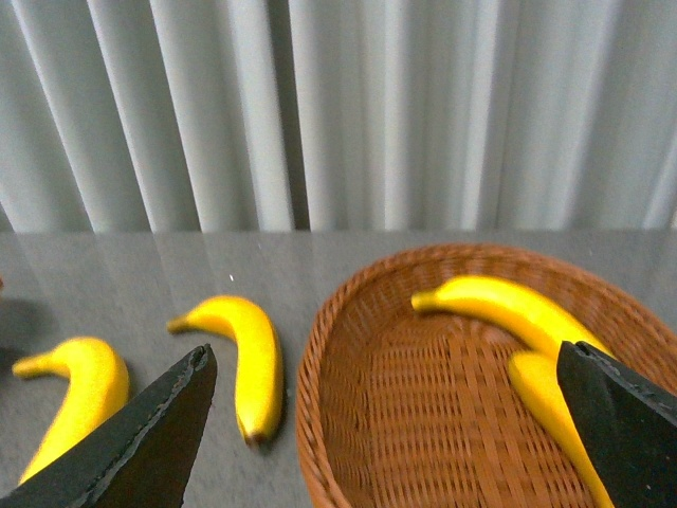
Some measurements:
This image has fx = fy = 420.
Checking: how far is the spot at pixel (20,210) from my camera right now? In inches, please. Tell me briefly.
The distance from the camera to the spot at pixel (20,210) is 26.4 inches.
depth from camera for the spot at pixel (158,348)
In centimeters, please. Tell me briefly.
In this image, the depth of the spot at pixel (158,348) is roughly 40.8 centimeters.
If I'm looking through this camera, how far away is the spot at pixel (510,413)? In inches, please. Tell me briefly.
The spot at pixel (510,413) has a depth from the camera of 12.0 inches.
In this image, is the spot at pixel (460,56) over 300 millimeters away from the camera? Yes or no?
Yes.
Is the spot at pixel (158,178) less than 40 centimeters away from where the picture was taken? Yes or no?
No.
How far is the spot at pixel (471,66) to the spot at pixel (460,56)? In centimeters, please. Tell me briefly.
From the spot at pixel (471,66) to the spot at pixel (460,56) it is 1.8 centimeters.
